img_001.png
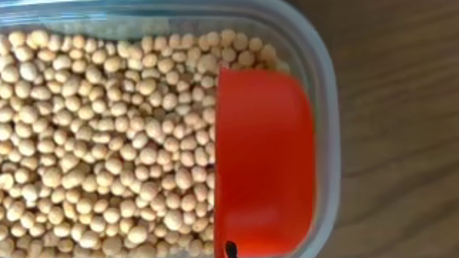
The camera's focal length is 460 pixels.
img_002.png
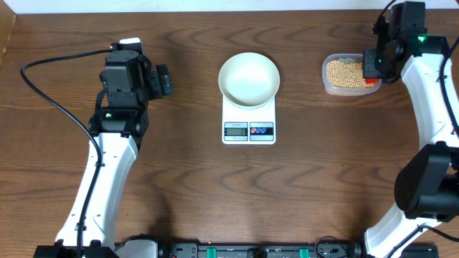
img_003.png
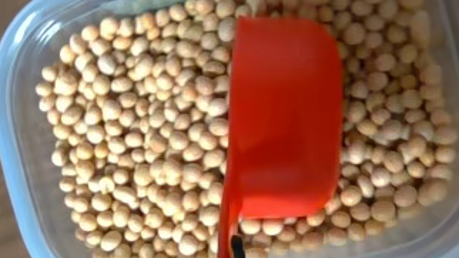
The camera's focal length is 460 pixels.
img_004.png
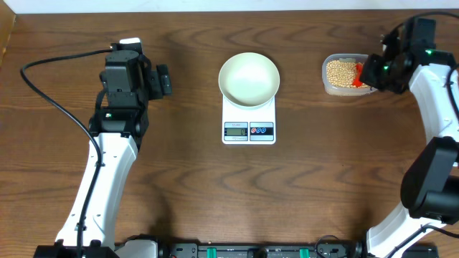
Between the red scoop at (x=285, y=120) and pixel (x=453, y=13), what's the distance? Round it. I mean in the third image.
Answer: 5 cm
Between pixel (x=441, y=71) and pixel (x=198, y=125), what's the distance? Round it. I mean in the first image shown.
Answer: 15 cm
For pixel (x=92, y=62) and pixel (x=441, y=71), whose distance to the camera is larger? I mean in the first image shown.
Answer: Pixel (x=441, y=71)
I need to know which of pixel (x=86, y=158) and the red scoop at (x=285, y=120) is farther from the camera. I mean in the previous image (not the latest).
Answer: Pixel (x=86, y=158)
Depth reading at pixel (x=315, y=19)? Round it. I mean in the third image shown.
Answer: 15 cm
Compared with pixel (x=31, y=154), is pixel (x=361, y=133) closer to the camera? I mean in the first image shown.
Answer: No
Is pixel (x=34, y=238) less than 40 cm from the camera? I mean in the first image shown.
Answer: Yes
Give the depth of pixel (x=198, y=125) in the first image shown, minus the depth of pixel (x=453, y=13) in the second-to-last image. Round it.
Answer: 6 cm
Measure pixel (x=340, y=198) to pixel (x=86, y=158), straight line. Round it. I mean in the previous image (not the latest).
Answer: 9 cm
